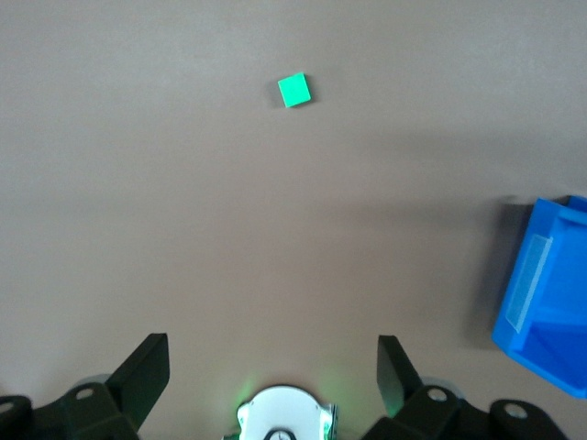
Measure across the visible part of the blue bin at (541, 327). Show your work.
Physical size ≈ 25.5 cm
Edge pixels: (539, 199), (539, 375)
Apparent size = 375 - 199 = 176 px
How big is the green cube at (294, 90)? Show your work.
Physical size ≈ 3.6 cm
Edge pixels: (290, 76), (298, 103)
Apparent size = √((298 - 290)² + (103 - 76)²) = 28 px
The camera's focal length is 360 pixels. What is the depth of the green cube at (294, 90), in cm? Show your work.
Distance = focal length · physical size / apparent size = 360 · 3.6 / 28 = 46.3 cm
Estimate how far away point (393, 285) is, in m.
0.58
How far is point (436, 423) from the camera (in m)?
0.09
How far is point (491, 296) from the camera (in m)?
0.58
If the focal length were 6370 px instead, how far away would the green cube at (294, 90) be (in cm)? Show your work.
Distance = focal length · physical size / apparent size = 6370 · 3.6 / 28 = 819.0 cm
